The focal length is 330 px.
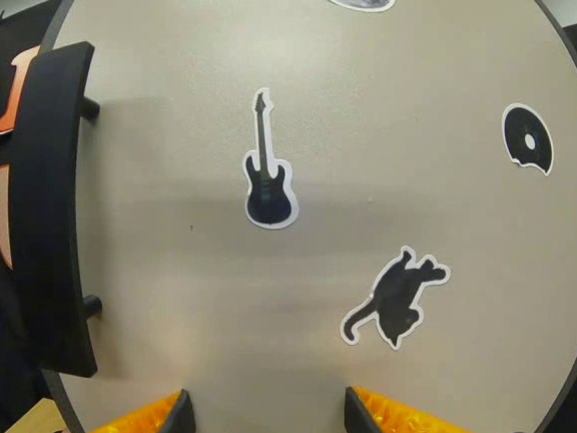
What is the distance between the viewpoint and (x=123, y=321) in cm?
13.2

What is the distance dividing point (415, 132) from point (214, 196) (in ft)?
0.334

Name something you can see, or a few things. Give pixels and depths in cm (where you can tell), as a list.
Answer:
- handle (51,212)
- door (321,283): 13.9 cm

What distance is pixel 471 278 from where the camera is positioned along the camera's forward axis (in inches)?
5.74

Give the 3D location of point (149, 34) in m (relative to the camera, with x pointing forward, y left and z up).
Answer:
(0.132, 0.071, 0.115)

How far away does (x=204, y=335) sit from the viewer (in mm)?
135

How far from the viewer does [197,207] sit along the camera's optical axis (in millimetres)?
134

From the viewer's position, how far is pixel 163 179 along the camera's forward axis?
133 mm

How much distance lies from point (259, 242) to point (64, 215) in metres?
0.083

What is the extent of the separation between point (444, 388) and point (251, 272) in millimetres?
142

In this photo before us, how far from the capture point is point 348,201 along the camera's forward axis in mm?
139

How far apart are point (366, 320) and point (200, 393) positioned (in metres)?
0.096

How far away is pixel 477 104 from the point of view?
0.146 metres

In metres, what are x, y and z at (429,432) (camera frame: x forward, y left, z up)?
(0.083, -0.056, -0.089)

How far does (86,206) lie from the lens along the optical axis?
0.130 meters
